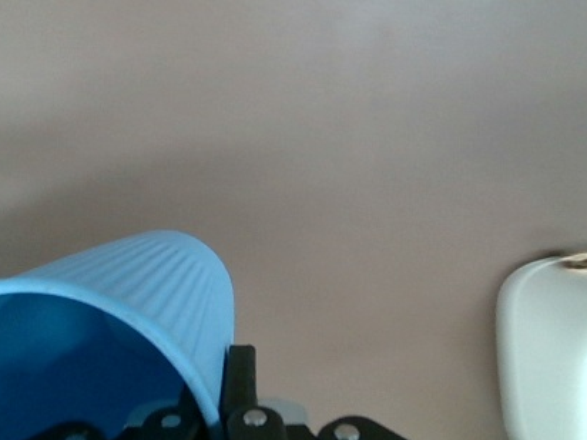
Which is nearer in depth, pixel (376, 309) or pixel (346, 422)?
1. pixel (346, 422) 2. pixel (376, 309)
1
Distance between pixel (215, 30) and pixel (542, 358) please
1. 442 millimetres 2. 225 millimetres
1
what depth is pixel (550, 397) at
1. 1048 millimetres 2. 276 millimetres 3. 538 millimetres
3
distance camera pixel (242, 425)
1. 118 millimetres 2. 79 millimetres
1
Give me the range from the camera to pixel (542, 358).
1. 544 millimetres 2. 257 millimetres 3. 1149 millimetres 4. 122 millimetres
1
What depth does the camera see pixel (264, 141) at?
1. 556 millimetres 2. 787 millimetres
1
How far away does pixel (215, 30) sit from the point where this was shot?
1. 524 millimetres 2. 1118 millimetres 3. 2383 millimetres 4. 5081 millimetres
1
